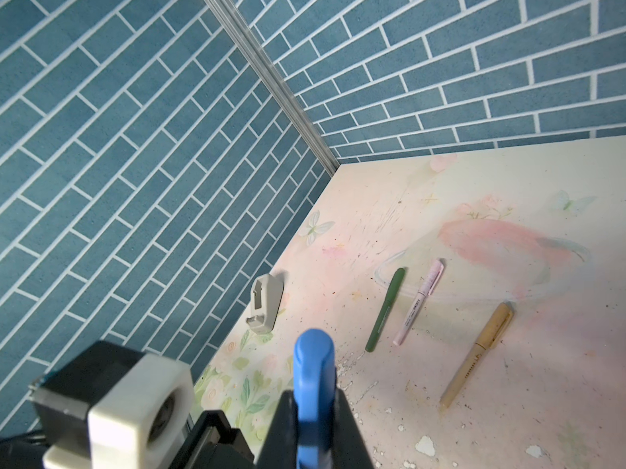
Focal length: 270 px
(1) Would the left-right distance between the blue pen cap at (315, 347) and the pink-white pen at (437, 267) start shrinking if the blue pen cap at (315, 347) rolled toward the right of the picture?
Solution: yes
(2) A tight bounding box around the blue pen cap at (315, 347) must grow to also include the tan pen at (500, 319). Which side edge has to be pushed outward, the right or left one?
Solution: right
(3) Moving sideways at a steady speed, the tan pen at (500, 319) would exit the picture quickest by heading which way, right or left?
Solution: right
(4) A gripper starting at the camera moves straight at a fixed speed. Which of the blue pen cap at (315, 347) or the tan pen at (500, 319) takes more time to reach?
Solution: the tan pen
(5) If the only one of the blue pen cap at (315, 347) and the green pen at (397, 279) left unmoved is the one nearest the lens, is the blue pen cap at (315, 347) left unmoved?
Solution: yes
